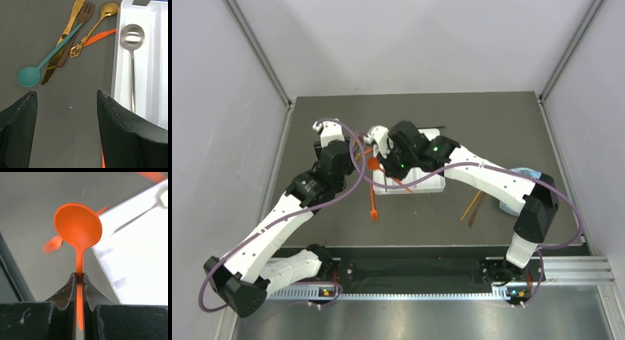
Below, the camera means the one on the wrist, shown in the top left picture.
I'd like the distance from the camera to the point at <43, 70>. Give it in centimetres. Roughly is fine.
~39 cm
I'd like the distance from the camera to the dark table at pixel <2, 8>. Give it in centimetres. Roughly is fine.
~42 cm
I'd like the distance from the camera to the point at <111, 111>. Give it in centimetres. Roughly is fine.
~10 cm
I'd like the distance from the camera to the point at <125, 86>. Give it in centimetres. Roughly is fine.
~39 cm
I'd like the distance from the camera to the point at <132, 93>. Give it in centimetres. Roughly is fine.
~39 cm
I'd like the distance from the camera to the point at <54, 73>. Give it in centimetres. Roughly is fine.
~39 cm
